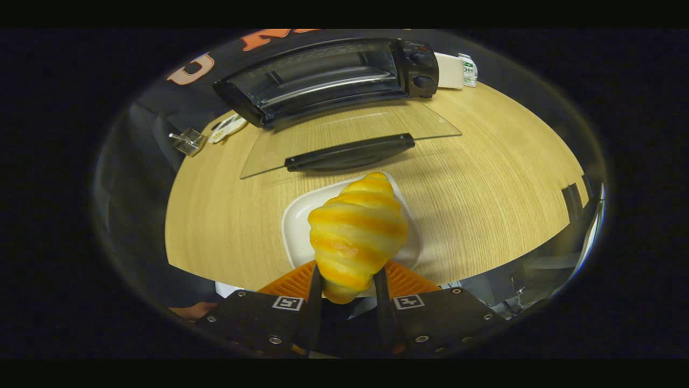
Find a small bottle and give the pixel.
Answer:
[469,69]

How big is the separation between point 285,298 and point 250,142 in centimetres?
39.7

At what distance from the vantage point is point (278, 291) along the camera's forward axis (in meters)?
0.084

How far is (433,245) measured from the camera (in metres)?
0.153

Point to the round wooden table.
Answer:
[484,183]

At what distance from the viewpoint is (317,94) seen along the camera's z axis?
0.844 feet

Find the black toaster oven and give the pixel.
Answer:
(328, 75)

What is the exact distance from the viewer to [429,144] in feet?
0.682

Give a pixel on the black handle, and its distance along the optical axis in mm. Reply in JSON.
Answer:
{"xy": [350, 153], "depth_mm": 194}

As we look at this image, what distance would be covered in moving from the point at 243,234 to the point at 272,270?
9.4 cm

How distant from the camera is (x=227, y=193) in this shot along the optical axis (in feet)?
0.938

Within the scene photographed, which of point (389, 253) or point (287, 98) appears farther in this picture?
point (287, 98)

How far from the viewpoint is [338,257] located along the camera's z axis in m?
0.100

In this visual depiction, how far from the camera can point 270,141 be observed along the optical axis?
307 millimetres

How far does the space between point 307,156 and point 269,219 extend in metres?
0.120

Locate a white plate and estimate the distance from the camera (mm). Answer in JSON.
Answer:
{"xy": [293, 223], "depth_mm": 213}

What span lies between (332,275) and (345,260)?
0.058ft

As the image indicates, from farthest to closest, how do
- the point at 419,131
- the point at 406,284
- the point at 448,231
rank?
1. the point at 419,131
2. the point at 448,231
3. the point at 406,284

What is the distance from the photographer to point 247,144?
0.333 metres

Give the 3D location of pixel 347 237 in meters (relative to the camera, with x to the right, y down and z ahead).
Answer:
(0.012, 0.026, 0.099)

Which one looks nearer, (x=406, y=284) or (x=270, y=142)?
(x=406, y=284)

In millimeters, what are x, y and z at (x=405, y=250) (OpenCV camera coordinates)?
(98, 66, 161)

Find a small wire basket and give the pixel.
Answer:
(188, 141)
